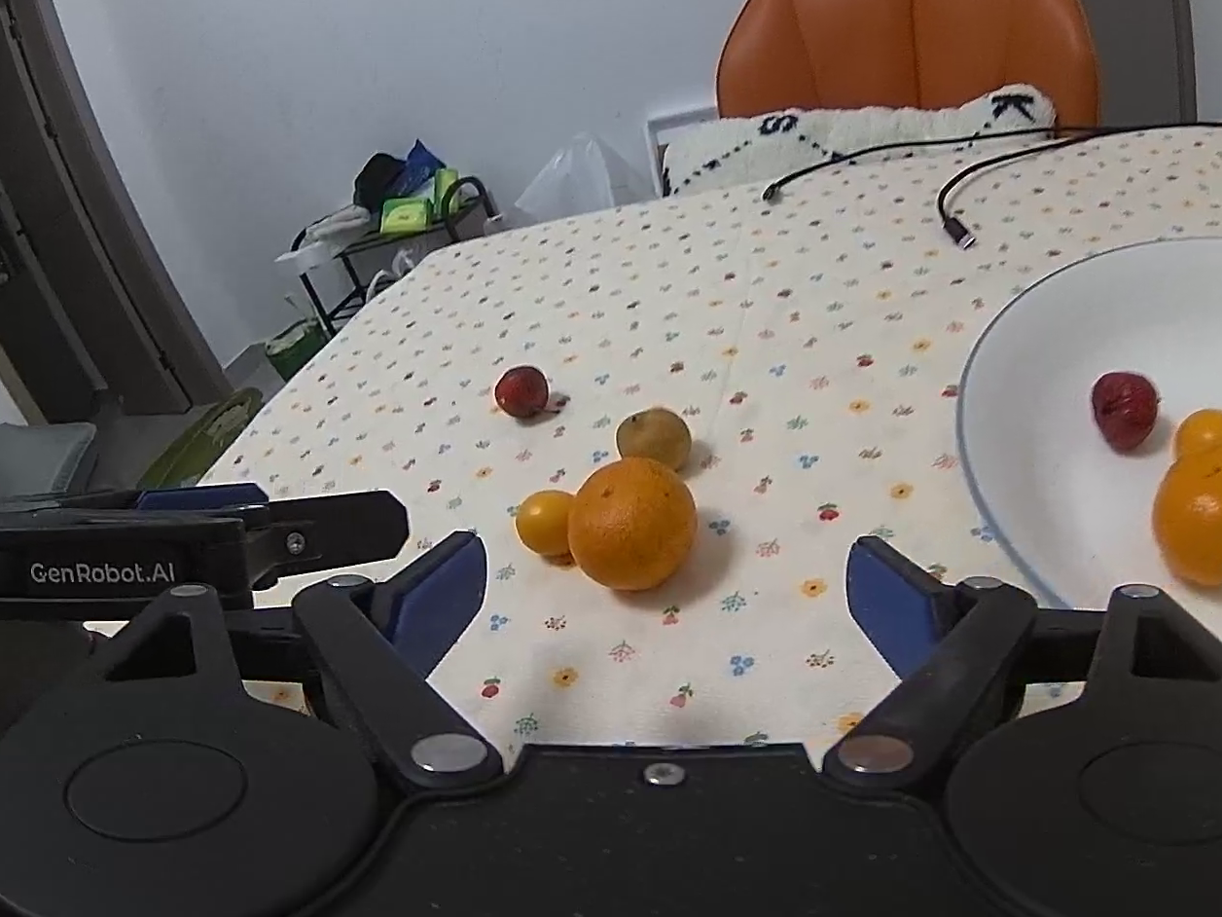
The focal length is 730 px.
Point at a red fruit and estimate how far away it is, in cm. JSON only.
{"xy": [1121, 397], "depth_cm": 20.2}
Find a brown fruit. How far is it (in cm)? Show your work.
Pixel: (656, 436)
Edges: (618, 426), (691, 444)
Size in pixels = √((691 - 618)² + (444 - 426)²) = 75 px
Actual size ≈ 2.9 cm
Distance from the camera = focal length · actual size / size in pixels = 730 · 2.9 / 75 = 28.2 cm
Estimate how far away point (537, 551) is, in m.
0.255
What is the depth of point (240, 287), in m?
2.455
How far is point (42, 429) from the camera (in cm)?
126.1
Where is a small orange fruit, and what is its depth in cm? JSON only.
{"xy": [1218, 511], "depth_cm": 14.2}
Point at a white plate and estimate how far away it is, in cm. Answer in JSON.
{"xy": [1213, 318], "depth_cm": 22.3}
